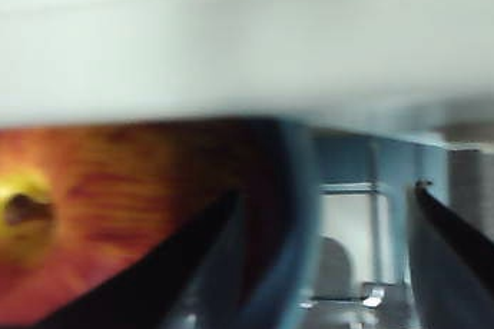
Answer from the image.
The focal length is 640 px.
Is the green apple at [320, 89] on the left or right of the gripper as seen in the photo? Not visible.
